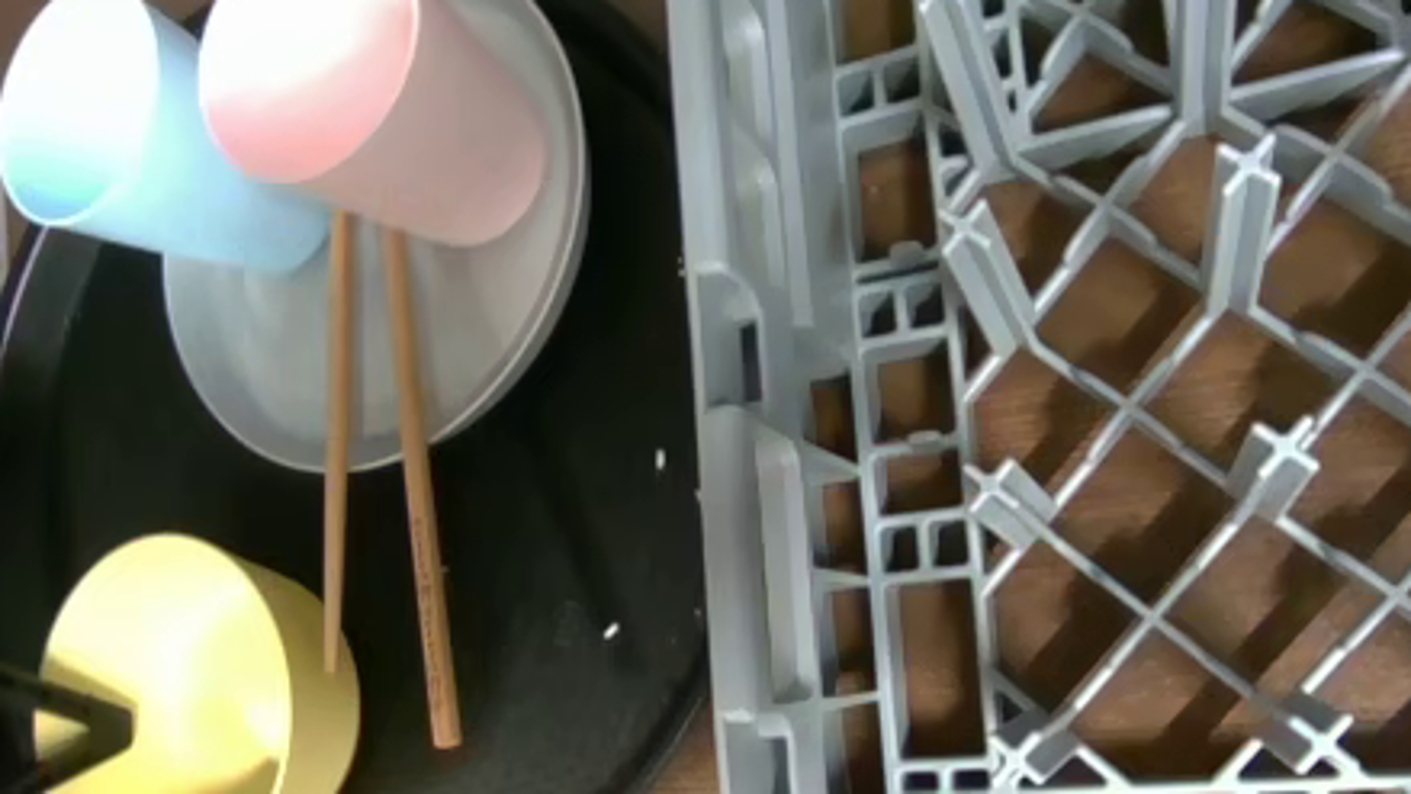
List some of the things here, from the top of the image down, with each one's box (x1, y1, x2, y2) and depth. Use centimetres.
wooden chopstick: [321, 212, 357, 672]; 36.5 cm
wooden chopstick: [382, 228, 463, 749]; 33.0 cm

